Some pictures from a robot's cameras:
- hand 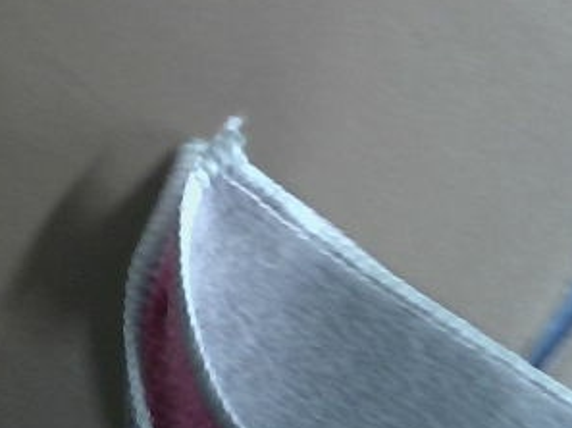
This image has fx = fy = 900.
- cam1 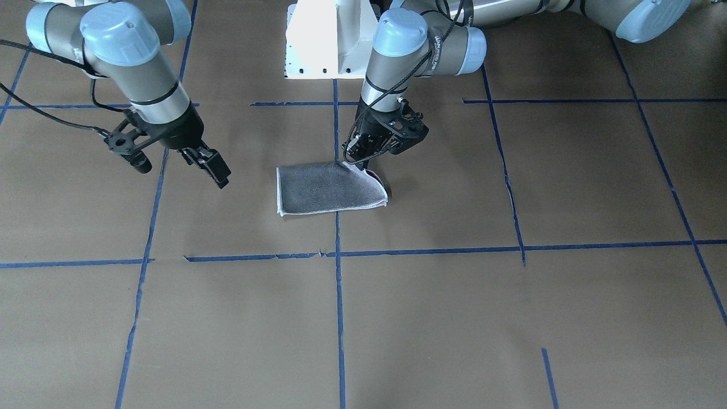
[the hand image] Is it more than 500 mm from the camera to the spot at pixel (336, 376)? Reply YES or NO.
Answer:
NO
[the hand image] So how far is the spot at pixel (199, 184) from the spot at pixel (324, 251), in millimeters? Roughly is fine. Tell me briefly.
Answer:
I get 35 mm.
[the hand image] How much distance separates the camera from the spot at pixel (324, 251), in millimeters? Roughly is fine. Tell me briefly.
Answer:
Approximately 213 mm.
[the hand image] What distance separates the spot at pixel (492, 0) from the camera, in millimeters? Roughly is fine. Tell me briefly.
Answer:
About 221 mm from the camera.
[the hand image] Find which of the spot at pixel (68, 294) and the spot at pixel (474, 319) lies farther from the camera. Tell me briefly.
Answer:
The spot at pixel (474, 319) is further.
